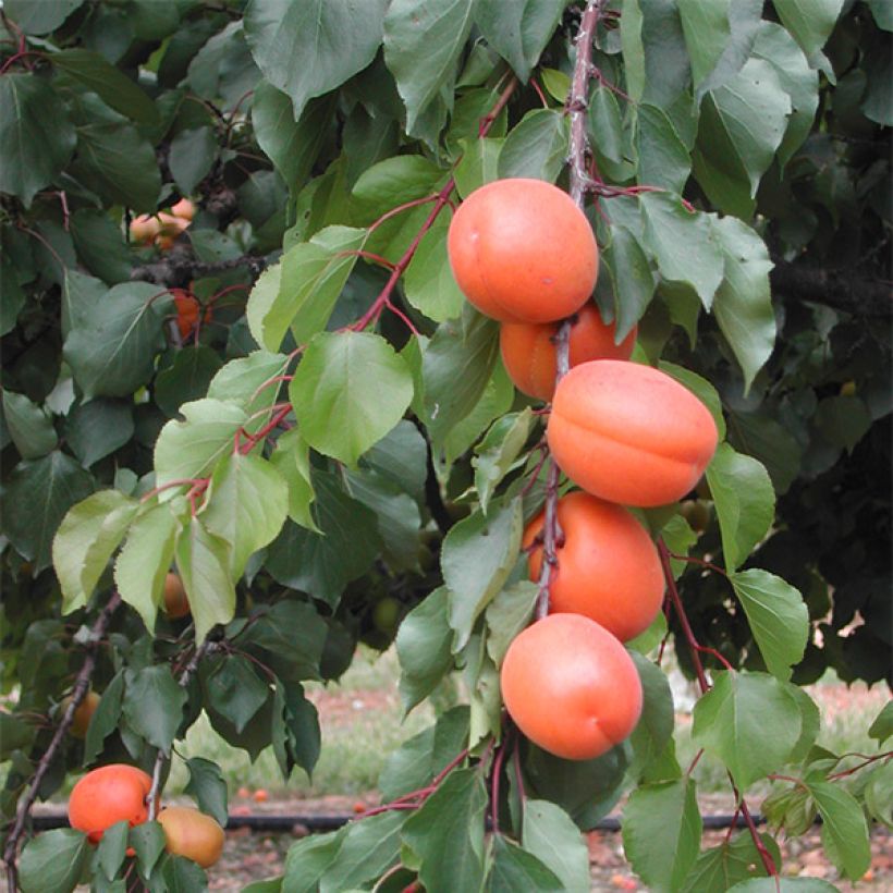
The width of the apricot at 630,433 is 5 cm.
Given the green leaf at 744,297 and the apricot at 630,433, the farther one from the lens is the green leaf.
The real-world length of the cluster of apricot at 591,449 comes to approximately 18 cm.
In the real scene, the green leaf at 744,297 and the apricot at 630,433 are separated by 13 cm, point to point.
